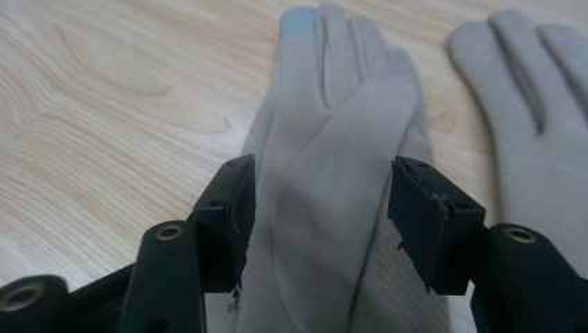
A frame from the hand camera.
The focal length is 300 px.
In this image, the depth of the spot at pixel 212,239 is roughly 0.070 m.
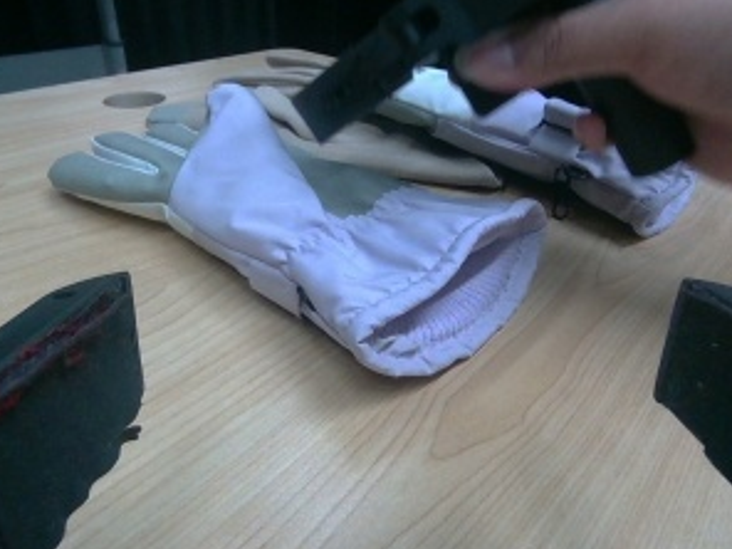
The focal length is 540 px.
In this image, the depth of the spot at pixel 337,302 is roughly 0.175 m.
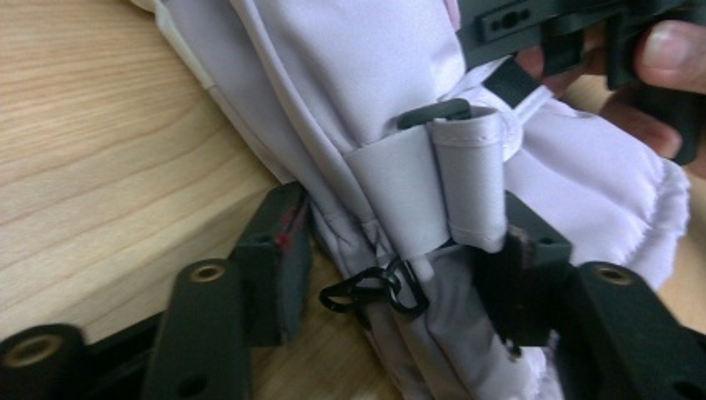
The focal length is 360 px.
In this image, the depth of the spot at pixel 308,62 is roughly 0.076 m.
